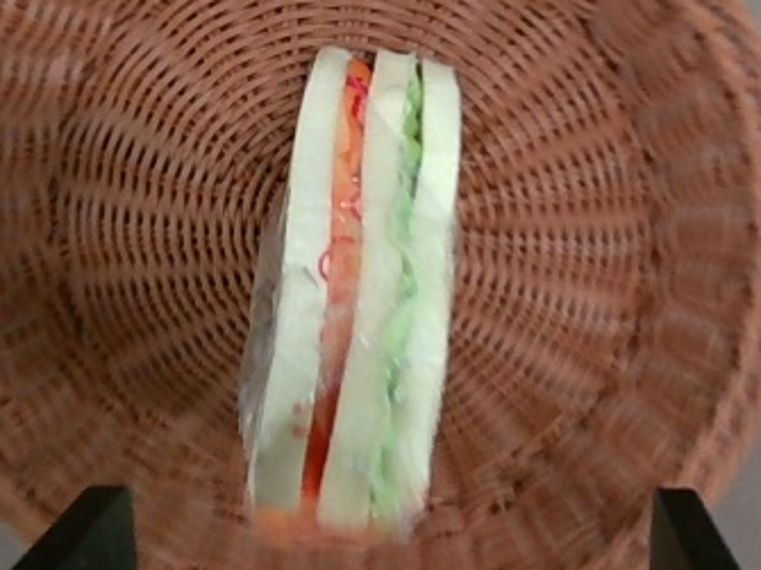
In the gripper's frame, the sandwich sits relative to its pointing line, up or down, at 0.4 inches up.
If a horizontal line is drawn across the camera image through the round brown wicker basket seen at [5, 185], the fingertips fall below it.
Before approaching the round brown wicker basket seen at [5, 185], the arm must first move 5.8 inches to the left and 1.6 inches up.
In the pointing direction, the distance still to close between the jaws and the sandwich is 3.2 inches.
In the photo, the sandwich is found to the left of the gripper.
